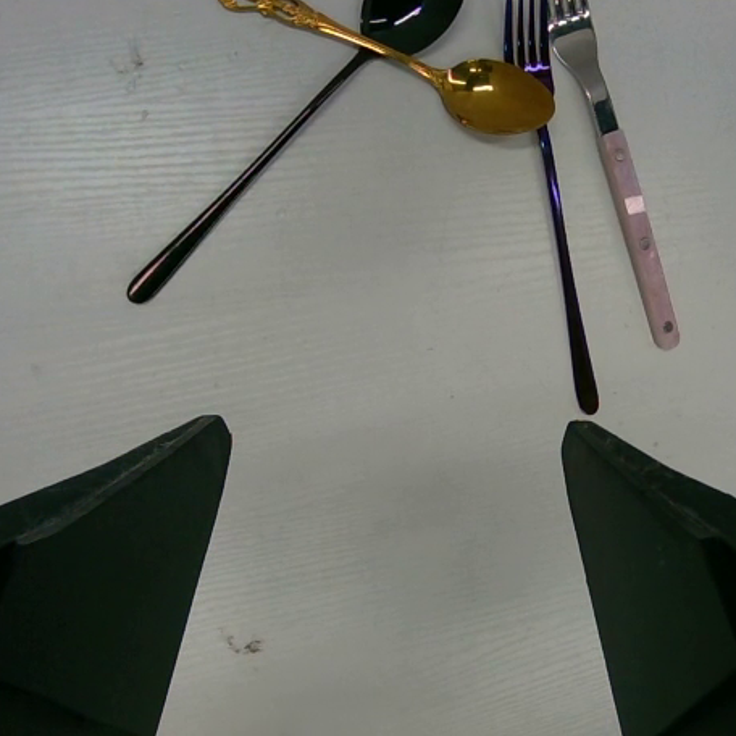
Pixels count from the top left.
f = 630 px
the black spoon at pixel (412, 2) depth (inches):
11
the gold spoon at pixel (494, 99) horizontal side vs hand:
right
left or right the dark purple fork:
right
TCP to the gold spoon at pixel (494, 99) along tool axis (inches):
8
gripper advance to level with the dark purple fork (inches):
9
